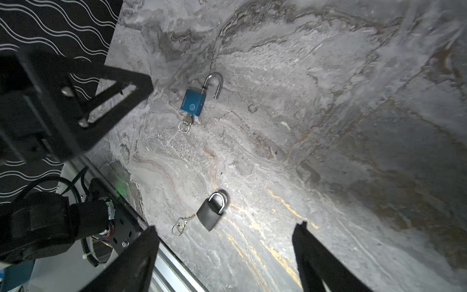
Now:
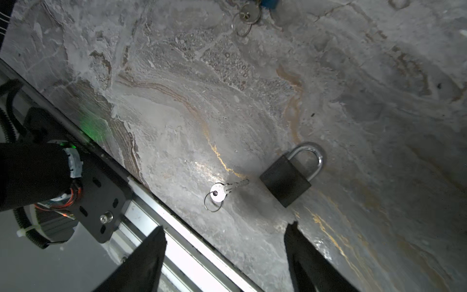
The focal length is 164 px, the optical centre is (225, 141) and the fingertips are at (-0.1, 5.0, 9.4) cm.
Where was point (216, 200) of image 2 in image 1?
[180, 229]
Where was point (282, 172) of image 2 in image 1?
[205, 209]
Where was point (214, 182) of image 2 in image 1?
[178, 217]
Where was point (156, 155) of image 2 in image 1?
[150, 202]
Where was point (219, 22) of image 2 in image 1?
[176, 124]
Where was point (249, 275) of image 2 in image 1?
[199, 278]
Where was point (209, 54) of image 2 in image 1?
[172, 142]
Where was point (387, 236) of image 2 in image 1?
[264, 246]
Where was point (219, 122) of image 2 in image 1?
[179, 180]
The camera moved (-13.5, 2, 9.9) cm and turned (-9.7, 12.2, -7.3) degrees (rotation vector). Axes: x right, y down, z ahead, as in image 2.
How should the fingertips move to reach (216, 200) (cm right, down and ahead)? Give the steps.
In image 1: (180, 229)
Lens distortion: small
Corrected for the turn = (180, 229) rotated by (9.7, -12.2, 7.3) degrees = (135, 193)
Parallax in x = 135 - 216 = -81 px
Pixels from centre = 135 - 225 = -90 px
Depth = (focal length * move right - pixels from centre * move ahead) / parallax = (164 * (-13.5) - (-90) * 9.9) / (-81) = (-2214 - (-891)) / (-81) = -1323 / (-81) = 16.3 cm
Right of the camera ~ -0.9 cm
Down from the camera ~ 5.5 cm
From the fingertips = (right, down, depth) - fingertips = (-0.9, 5.5, 16.3) - (-0.1, 5.0, 9.4) = (-0.8, 0.5, 6.9) cm
Is that point where the fingertips would close? no
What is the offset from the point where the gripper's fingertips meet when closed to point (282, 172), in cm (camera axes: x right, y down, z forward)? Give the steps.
In image 1: (205, 209)
Lens distortion: small
Corrected for the turn = (205, 209) rotated by (9.7, -12.2, 7.3) degrees = (163, 176)
Parallax in x = 163 - 282 = -119 px
Pixels from centre = 163 - 225 = -62 px
Depth = (focal length * move right - pixels from centre * move ahead) / parallax = (164 * (-13.5) - (-62) * 9.9) / (-119) = (-2214 - (-613.8)) / (-119) = -1600.2 / (-119) = 13.4 cm
Right of the camera = (x - centre x) * depth / focal length = (282 - 225) * 13.4 / 164 = 4.7 cm
Down from the camera = (y - centre y) * depth / focal length = (172 - 141) * 13.4 / 164 = 2.5 cm
From the fingertips = (right, down, depth) - fingertips = (4.7, 2.5, 13.4) - (-0.1, 5.0, 9.4) = (4.8, -2.5, 4.0) cm
Is that point where the fingertips would close? no
